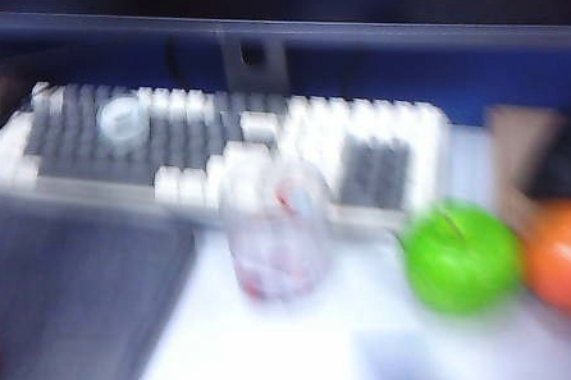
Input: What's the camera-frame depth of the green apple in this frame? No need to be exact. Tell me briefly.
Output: Maybe 392 millimetres.
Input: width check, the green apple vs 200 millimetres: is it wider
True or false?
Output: false
